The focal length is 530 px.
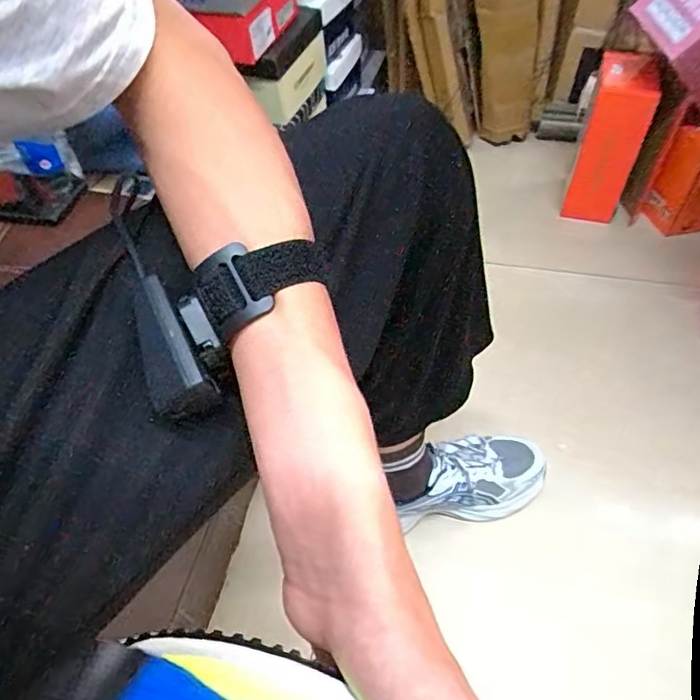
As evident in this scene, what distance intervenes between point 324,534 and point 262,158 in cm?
17.0

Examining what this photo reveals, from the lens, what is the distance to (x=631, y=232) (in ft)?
3.495

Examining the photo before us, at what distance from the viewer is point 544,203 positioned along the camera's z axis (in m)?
1.128

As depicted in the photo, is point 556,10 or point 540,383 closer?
point 540,383

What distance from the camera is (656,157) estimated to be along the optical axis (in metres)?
1.008

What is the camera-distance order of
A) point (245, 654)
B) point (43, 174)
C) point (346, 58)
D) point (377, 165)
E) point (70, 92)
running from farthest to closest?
point (346, 58), point (43, 174), point (377, 165), point (70, 92), point (245, 654)

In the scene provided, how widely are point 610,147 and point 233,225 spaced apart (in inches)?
41.30

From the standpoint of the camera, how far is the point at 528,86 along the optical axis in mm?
1148

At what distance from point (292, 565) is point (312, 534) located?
18 millimetres

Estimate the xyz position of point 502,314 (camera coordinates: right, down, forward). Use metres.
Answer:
(0.278, -0.065, 0.965)

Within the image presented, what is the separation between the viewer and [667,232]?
41.21 inches

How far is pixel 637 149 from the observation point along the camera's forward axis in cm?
103.0

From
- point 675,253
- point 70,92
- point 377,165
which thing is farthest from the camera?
point 675,253

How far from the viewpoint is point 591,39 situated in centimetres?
109.2

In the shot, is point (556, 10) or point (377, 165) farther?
point (556, 10)

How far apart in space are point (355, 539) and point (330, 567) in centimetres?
1.5

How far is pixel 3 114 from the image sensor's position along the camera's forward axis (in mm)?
231

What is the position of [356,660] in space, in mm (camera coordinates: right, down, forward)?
(2, 109, 185)

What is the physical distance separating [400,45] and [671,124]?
0.744 metres

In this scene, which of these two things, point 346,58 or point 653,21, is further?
point 346,58

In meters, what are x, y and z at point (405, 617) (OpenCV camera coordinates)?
(0.020, 0.095, 0.188)

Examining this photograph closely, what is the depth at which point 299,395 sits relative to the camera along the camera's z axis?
214 millimetres

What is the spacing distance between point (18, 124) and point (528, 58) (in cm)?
113.0
